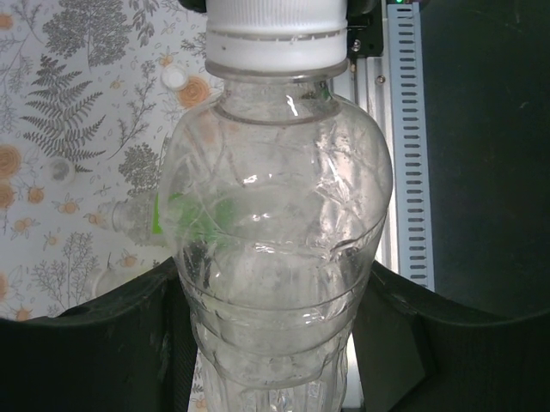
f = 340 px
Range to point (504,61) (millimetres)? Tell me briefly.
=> From the viewpoint of this photo, point (504,61) is 414 millimetres away.
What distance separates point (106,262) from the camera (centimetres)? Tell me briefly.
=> The distance between the lens and point (106,262) is 39 centimetres.
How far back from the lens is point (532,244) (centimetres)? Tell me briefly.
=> Point (532,244) appears at a camera distance of 39 centimetres.
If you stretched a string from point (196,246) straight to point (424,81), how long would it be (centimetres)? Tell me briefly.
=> The estimated distance from point (424,81) to point (196,246) is 42 centimetres.
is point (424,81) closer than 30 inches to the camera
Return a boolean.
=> true
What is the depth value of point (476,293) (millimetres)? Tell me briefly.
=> Along the camera's viewing axis, point (476,293) is 387 millimetres out.
